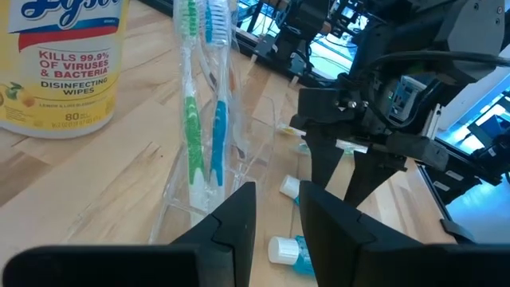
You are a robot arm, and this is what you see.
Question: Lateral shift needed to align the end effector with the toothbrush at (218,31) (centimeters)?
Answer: left by 3.4

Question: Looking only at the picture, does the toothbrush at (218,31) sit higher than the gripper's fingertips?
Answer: yes

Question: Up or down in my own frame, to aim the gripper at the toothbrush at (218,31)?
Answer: up

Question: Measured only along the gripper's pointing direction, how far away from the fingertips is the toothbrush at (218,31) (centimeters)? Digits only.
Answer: 8.0

